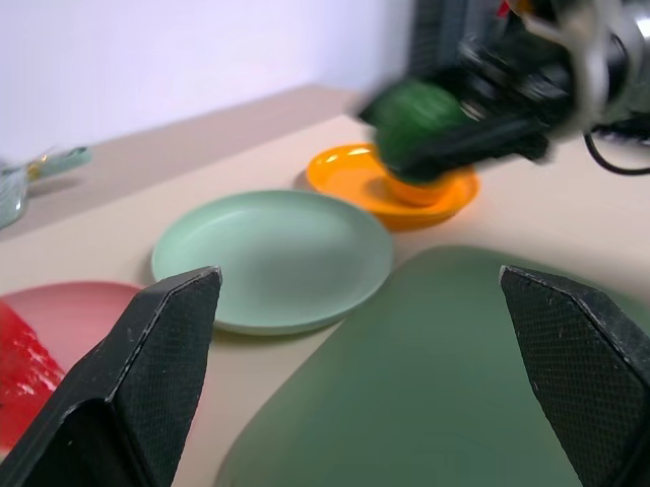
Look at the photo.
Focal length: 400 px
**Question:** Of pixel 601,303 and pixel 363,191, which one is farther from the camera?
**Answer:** Pixel 363,191.

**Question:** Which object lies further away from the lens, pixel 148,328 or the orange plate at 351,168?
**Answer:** The orange plate at 351,168.

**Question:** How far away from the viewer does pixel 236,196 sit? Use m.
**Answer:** 0.389 meters.

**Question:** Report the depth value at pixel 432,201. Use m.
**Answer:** 0.421 meters.

